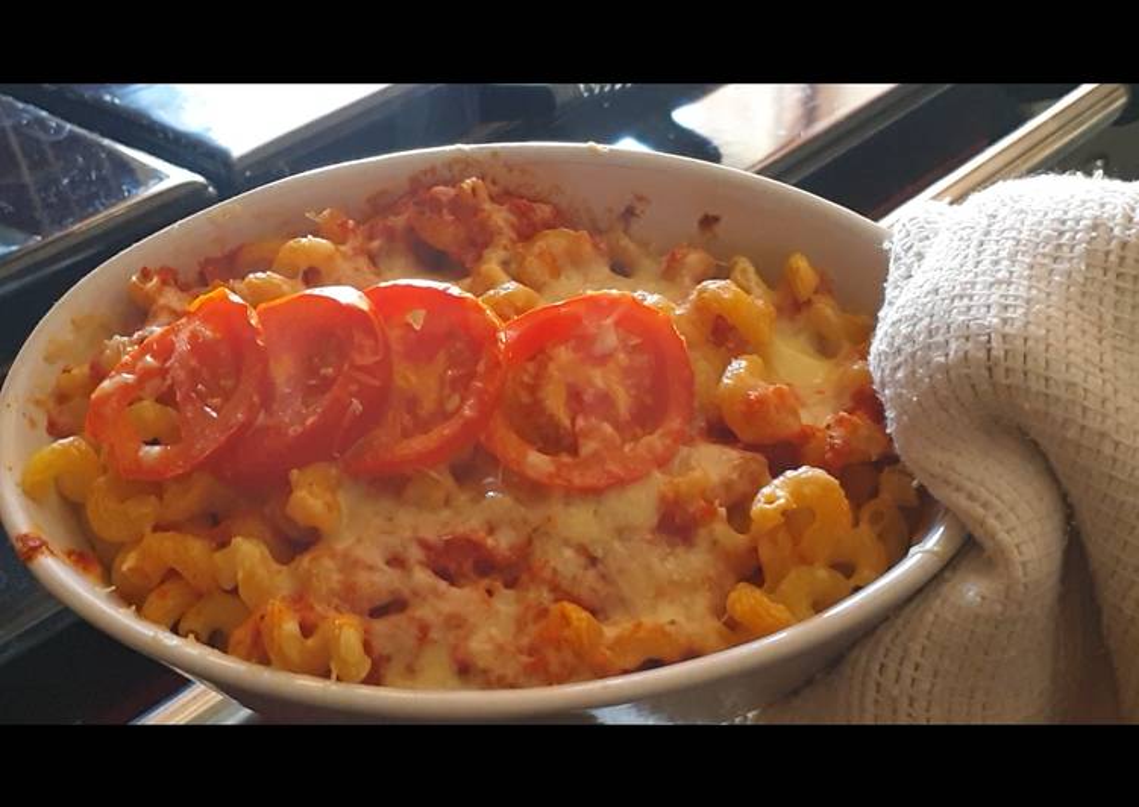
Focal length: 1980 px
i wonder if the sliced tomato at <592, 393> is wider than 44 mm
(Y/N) Y.
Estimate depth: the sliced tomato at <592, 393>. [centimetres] ~54.4 cm.
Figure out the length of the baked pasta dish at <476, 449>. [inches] ~9.2 in.
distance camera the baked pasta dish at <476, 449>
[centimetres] ~54.5 cm.
